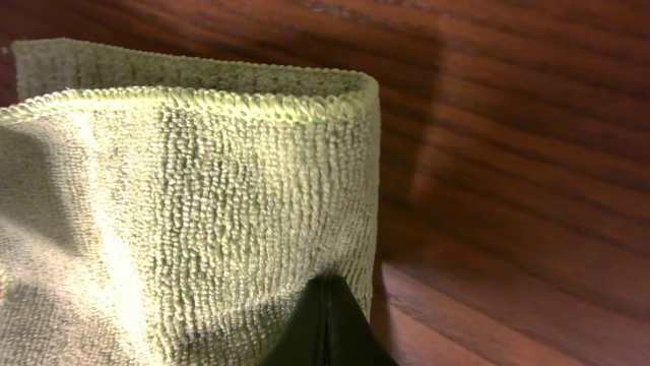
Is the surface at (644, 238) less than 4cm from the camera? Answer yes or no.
No
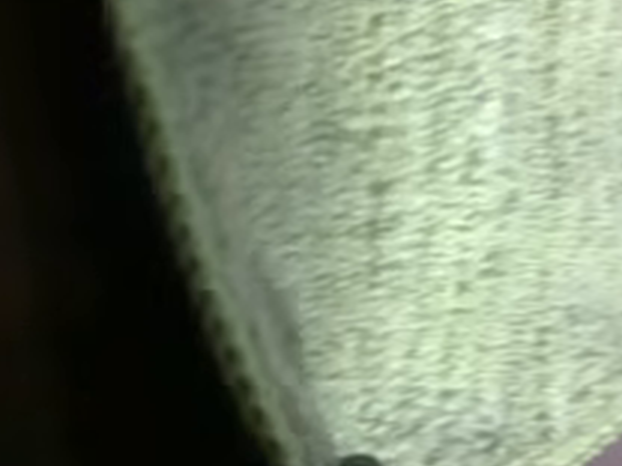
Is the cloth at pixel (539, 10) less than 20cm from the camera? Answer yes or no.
Yes
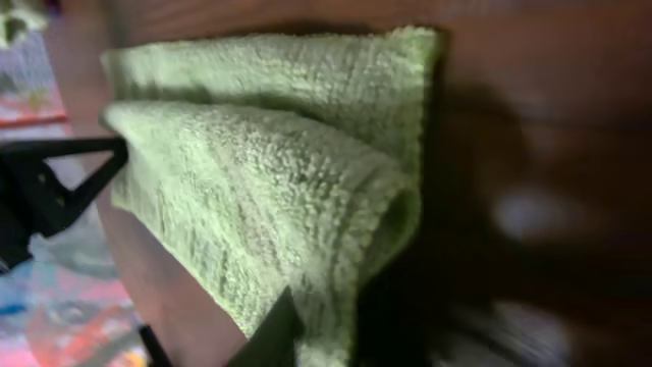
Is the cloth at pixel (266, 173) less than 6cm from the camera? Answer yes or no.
No
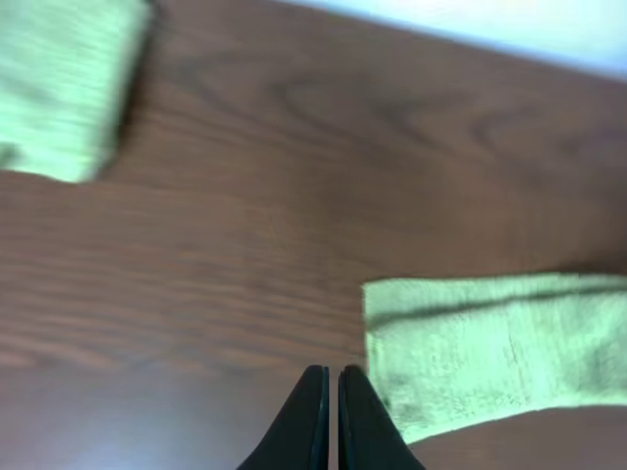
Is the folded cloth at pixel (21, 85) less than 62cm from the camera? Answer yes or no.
Yes
